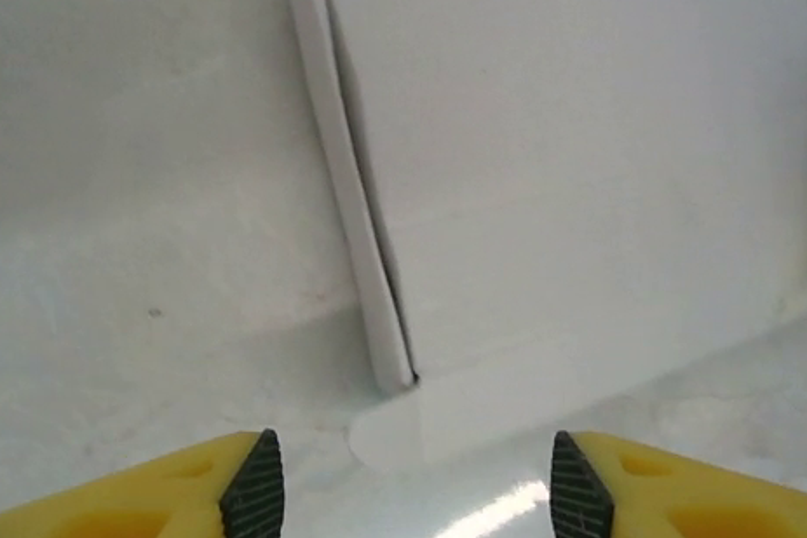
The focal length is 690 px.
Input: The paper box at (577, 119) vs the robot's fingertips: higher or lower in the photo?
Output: The paper box at (577, 119) is higher in the photo.
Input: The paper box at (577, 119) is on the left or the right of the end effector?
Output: Right, judging by the image.
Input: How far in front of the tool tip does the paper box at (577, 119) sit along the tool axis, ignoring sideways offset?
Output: 0.138 metres along the approach axis.
